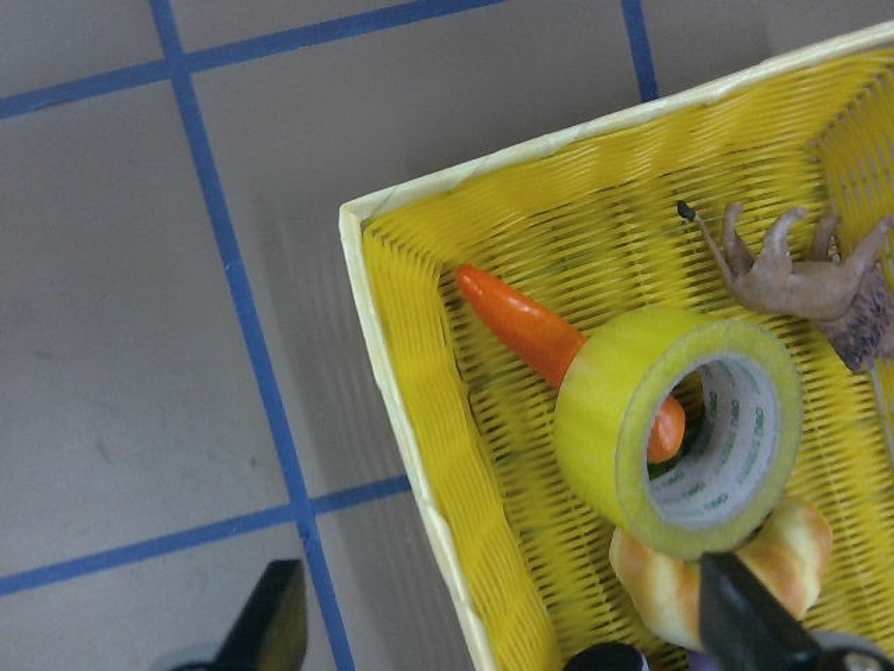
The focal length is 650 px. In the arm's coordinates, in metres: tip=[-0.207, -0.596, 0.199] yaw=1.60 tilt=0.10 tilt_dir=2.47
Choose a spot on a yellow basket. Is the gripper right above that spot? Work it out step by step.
Yellow basket: at (421, 463)
Where the gripper would land: (454, 442)
Offset right in the picture: about -0.017 m
Offset up in the picture: about -0.004 m
Picture right, in the arm's axes = (cos(yaw), sin(yaw)) = (cos(1.60), sin(1.60)) = (-0.029, 1.000)
Picture up, in the arm's axes = (-sin(yaw), cos(yaw)) = (-1.000, -0.029)
Move = offset right * picture right + offset up * picture up = -0.017 * (-0.029, 1.000) + (-0.004) * (-1.000, -0.029) = (0.004, -0.017) m
Goal = tip + move = (-0.207, -0.596) + (0.004, -0.017) = (-0.203, -0.613) m
Distance to move = sqrt(0.004^2 + (-0.017)^2) = 0.017 m
Lined up (within 0.02 m)? 0.017 < 0.02, so yes
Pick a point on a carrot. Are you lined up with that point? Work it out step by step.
Carrot: at (524, 322)
Where the gripper would land: (454, 442)
Offset right in the picture: about 0.036 m
Offset up in the picture: about 0.058 m
Picture right, in the arm's axes = (cos(yaw), sin(yaw)) = (cos(1.60), sin(1.60)) = (-0.029, 1.000)
Picture up, in the arm's axes = (-sin(yaw), cos(yaw)) = (-1.000, -0.029)
Move = offset right * picture right + offset up * picture up = 0.036 * (-0.029, 1.000) + 0.058 * (-1.000, -0.029) = (-0.059, 0.034) m
Goal = tip + move = (-0.207, -0.596) + (-0.059, 0.034) = (-0.266, -0.562) m
Distance to move = sqrt((-0.059)^2 + 0.034^2) = 0.068 m
Lined up (within 0.02 m)? 0.068 >= 0.02, so no
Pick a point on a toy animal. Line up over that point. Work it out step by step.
Toy animal: at (803, 273)
Where the gripper would land: (454, 442)
Offset right in the picture: about 0.176 m
Offset up in the picture: about 0.079 m
Picture right, in the arm's axes = (cos(yaw), sin(yaw)) = (cos(1.60), sin(1.60)) = (-0.029, 1.000)
Picture up, in the arm's axes = (-sin(yaw), cos(yaw)) = (-1.000, -0.029)
Move = offset right * picture right + offset up * picture up = 0.176 * (-0.029, 1.000) + 0.079 * (-1.000, -0.029) = (-0.084, 0.174) m
Goal = tip + move = (-0.207, -0.596) + (-0.084, 0.174) = (-0.291, -0.422) m
Distance to move = sqrt((-0.084)^2 + 0.174^2) = 0.193 m
Lined up to begin with (within 0.02 m)? 0.193 >= 0.02, so no
